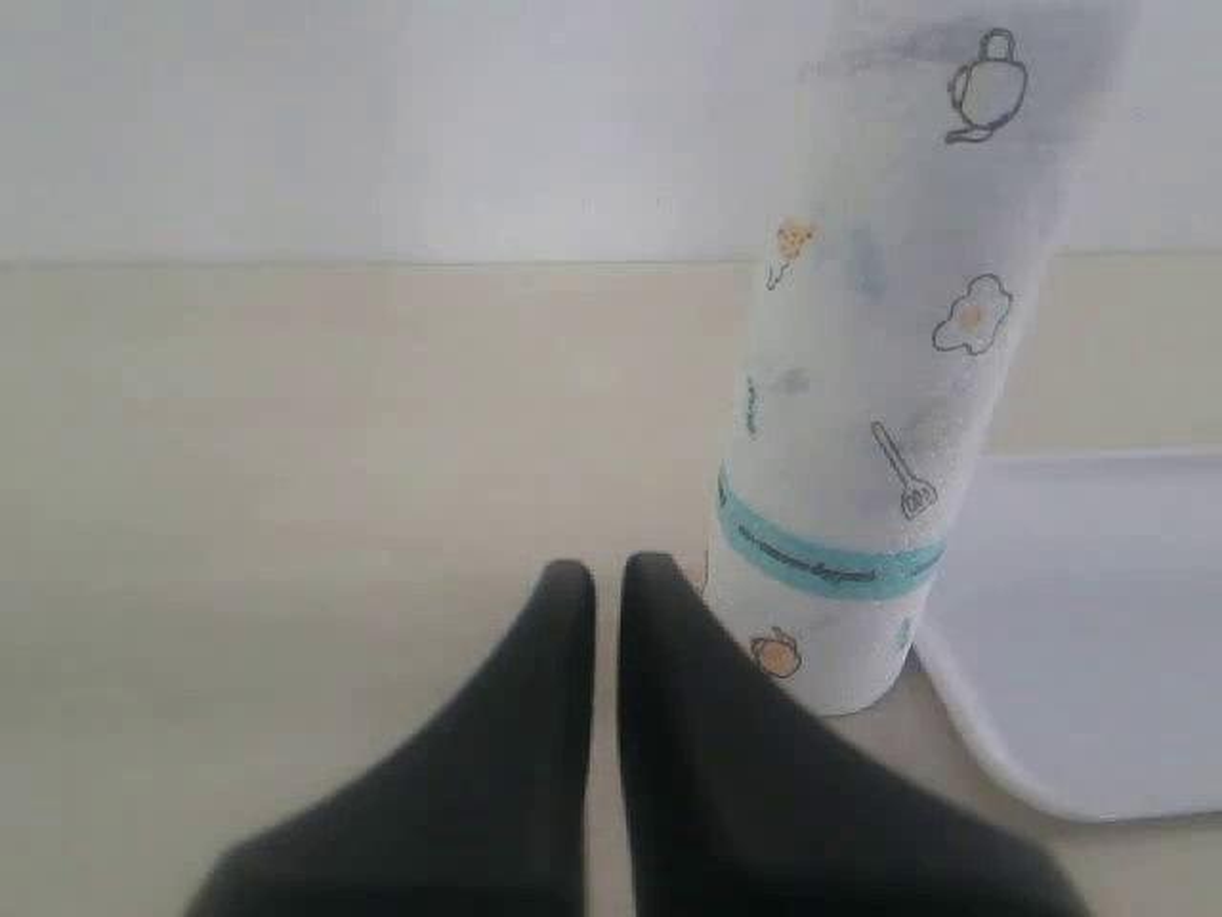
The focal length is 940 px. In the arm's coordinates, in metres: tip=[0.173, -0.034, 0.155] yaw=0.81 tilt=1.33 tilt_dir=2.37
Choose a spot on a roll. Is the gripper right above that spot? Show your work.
Roll: pixel (869, 402)
Where the gripper would land: below the picture
Gap right in the picture ≈ 0.076 m
Gap up in the picture ≈ 0.144 m
Picture right, in the arm's axes = (cos(yaw), sin(yaw)) = (cos(0.81), sin(0.81)) = (0.689, 0.724)
Picture up, in the arm's axes = (-sin(yaw), cos(yaw)) = (-0.724, 0.689)
Move = gap right * picture right + gap up * picture up = 0.076 * (0.689, 0.724) + 0.144 * (-0.724, 0.689) = (-0.052, 0.154) m
Target = tip + move = (0.173, -0.034) + (-0.052, 0.154) = (0.121, 0.120) m
Length of the move = sqrt((-0.052)^2 + 0.154^2) = 0.163 m
Lined up (within 0.02 m)? 0.163 >= 0.02, so no
